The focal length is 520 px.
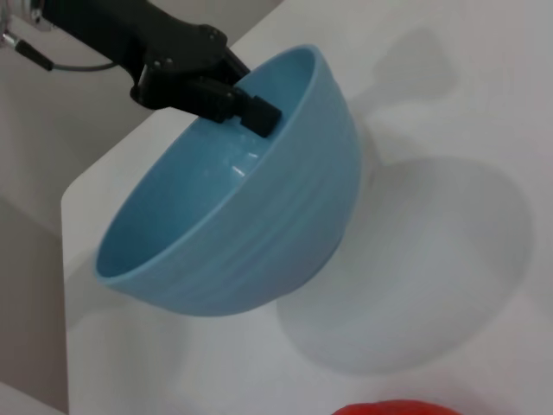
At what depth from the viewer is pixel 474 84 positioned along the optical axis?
1.226 ft

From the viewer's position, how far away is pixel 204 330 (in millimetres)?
388

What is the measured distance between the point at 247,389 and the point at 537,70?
0.281 meters

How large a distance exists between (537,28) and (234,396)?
0.325m

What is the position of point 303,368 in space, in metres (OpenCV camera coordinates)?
(0.013, 0.097, 0.319)

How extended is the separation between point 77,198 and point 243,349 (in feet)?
1.283

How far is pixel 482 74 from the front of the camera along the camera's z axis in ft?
1.233

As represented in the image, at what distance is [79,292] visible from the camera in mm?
520

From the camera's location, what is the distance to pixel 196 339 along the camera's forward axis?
388 millimetres

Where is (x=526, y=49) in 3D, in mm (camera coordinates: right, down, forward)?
(169, -110, 365)

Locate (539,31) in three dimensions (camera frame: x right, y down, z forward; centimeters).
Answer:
(17.9, -12.3, 36.7)

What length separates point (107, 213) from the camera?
1.932ft

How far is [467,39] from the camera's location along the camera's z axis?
40.9 cm

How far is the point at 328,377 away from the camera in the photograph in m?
0.306

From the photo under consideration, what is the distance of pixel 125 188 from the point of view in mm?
597
